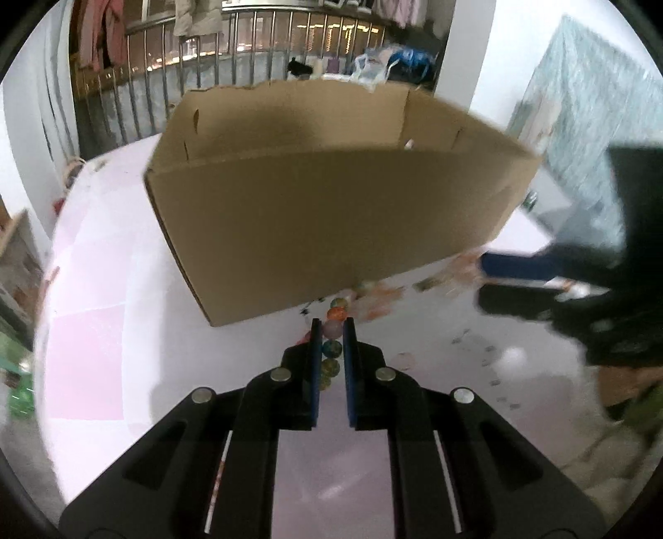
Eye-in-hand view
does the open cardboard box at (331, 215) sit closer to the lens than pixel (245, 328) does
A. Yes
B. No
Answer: A
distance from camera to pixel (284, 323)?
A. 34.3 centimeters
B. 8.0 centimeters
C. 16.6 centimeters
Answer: C
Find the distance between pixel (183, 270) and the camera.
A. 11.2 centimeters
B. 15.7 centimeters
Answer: A
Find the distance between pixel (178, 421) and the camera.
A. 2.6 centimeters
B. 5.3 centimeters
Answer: B
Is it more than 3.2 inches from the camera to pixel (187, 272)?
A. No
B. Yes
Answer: B
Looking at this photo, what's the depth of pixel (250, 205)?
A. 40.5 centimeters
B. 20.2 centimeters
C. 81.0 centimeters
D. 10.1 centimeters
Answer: D
